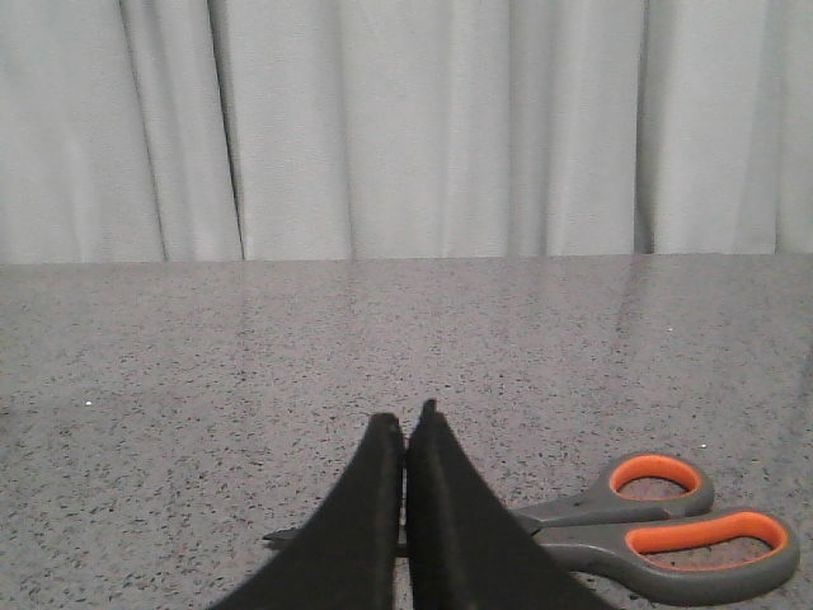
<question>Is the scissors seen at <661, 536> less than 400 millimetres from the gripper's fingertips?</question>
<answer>Yes.</answer>
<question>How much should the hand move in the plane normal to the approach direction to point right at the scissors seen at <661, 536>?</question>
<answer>Right 99 millimetres and down 105 millimetres.</answer>
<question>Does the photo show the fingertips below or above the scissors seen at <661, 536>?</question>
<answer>Above.</answer>
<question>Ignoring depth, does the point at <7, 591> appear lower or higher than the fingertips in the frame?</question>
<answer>Lower.</answer>
